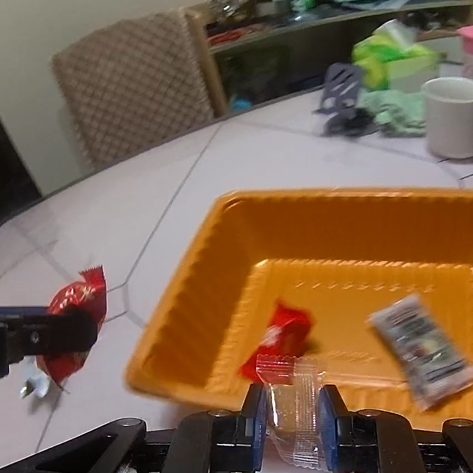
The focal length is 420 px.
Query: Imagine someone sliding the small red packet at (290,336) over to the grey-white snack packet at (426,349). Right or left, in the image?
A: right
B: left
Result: A: right
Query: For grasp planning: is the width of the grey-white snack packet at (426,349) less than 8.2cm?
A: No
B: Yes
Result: B: Yes
